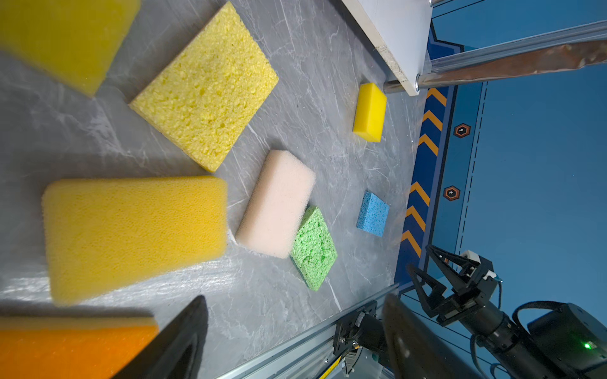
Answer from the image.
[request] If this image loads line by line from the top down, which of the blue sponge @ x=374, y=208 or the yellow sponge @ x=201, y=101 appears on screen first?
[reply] The yellow sponge
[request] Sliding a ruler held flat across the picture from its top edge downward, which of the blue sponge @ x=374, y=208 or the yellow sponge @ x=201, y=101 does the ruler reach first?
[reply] The yellow sponge
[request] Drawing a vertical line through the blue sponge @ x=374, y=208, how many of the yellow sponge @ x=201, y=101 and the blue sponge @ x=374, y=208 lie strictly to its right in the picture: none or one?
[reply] None
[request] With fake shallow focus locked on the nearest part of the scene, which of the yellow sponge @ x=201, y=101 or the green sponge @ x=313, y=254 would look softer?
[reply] The green sponge
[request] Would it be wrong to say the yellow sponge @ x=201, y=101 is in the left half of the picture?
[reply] No
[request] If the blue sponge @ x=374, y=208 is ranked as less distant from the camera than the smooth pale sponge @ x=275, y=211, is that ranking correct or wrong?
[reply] Wrong
